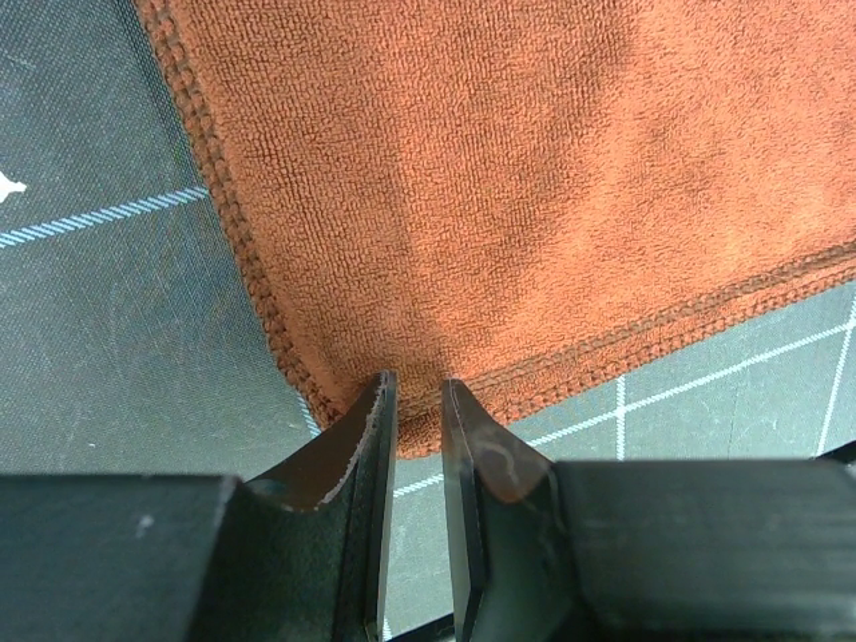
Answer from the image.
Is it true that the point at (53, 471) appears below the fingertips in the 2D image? yes
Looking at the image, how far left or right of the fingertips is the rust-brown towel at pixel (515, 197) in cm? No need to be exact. 3cm to the right
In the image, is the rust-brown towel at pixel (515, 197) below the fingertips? no
